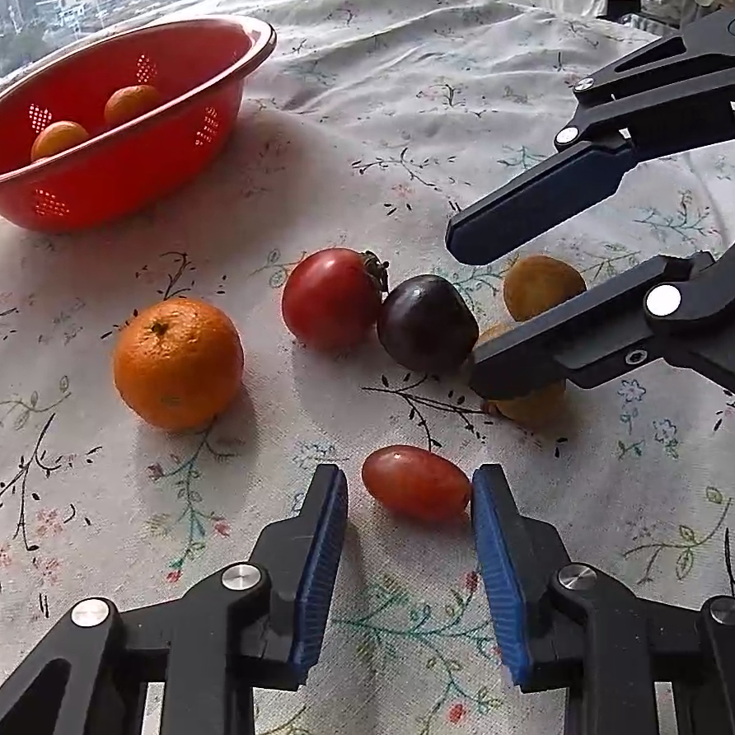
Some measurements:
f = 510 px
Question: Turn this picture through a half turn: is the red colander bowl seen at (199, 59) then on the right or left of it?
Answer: right

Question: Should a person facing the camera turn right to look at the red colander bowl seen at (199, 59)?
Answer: yes

